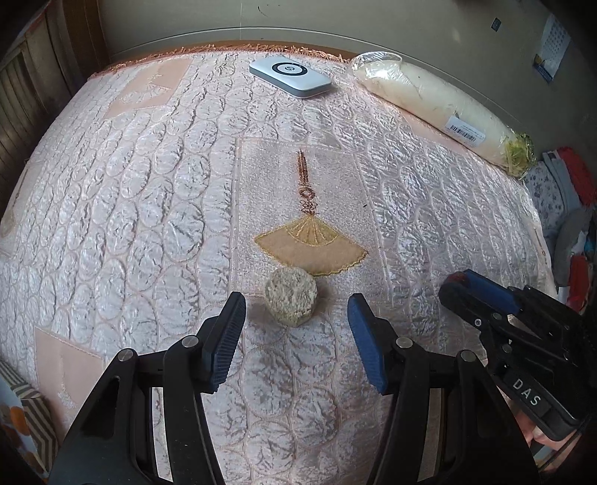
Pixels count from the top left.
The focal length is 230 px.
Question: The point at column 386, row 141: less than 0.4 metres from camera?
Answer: yes

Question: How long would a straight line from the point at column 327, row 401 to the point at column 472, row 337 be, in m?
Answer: About 0.137 metres apart.

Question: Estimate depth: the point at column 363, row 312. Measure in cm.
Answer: It's roughly 10.0 centimetres from the lens.

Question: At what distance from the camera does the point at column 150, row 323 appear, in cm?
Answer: 11.8 centimetres from the camera.

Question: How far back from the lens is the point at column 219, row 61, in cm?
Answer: Its depth is about 23.9 centimetres.

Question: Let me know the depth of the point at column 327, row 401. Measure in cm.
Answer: About 11.6 centimetres.

